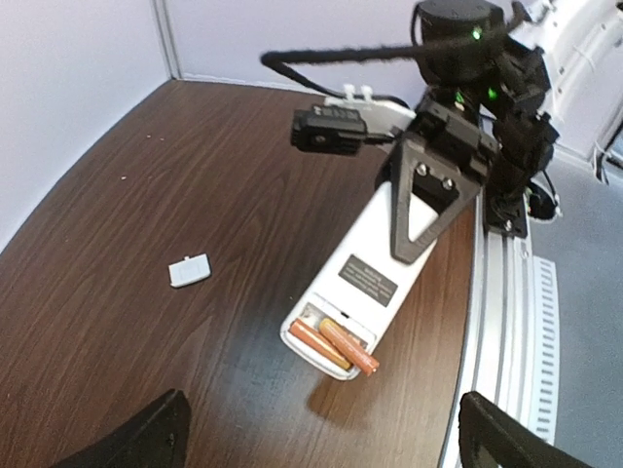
In the pointing direction, the distance still to close between the jaws and the orange battery @ <329, 329> is 9 centimetres.
